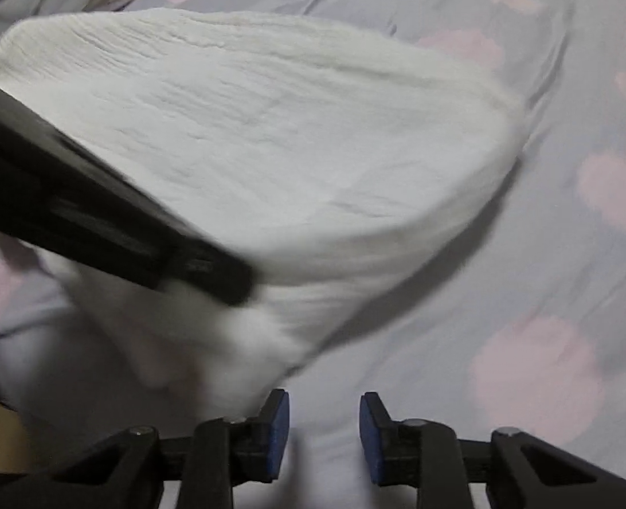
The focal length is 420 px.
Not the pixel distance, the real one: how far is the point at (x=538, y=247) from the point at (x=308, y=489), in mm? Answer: Close to 167 millimeters.
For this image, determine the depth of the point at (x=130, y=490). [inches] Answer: About 2.3 inches from the camera.
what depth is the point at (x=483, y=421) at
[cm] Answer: 16.6 centimeters, roughly.
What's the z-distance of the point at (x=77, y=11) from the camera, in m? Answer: 0.364 meters or so.
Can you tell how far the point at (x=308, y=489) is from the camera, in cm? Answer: Its depth is about 16.2 centimeters.
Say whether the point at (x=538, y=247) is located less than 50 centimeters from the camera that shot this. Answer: yes
